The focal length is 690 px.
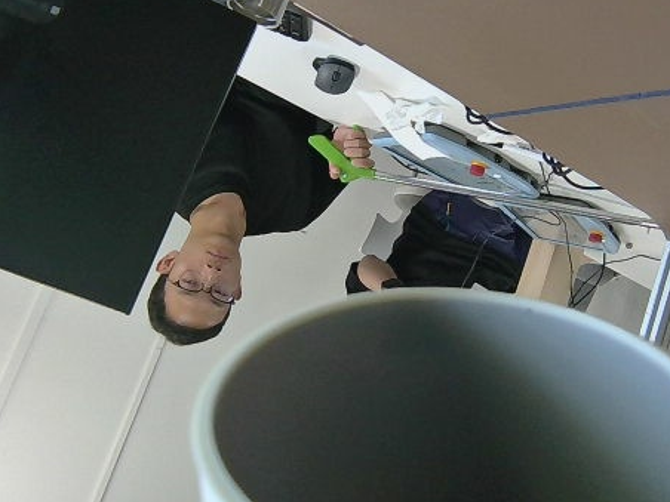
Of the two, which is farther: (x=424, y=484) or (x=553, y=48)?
(x=553, y=48)

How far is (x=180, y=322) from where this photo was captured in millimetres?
1552

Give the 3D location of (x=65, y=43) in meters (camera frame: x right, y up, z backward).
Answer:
(-0.259, 0.200, -0.669)

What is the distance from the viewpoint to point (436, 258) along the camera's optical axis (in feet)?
6.427

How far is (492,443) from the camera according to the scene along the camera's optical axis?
0.151 meters

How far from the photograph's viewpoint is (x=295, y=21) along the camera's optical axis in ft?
3.145

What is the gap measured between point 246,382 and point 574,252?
1.679 m

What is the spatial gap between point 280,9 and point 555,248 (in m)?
1.165

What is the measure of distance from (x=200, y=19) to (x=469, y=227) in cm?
134.5

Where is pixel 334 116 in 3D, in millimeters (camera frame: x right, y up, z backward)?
(-1, 278, -1404)

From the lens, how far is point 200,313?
1545mm

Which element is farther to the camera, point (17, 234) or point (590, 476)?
point (17, 234)

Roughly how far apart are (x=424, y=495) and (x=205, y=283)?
4.612 feet

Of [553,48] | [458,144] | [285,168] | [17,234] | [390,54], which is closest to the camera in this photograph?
[553,48]

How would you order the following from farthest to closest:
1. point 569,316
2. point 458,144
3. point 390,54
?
point 458,144 > point 390,54 > point 569,316

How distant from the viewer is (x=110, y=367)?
2.508 m

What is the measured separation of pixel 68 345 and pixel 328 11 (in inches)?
81.51

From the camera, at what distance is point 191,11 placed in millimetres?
684

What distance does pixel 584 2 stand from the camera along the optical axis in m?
0.493

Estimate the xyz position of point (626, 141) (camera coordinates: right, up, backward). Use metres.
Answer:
(0.315, 0.118, -0.719)

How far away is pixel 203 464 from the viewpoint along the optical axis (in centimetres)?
10.5

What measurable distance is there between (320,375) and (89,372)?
2.524 meters

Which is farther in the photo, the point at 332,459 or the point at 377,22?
the point at 377,22
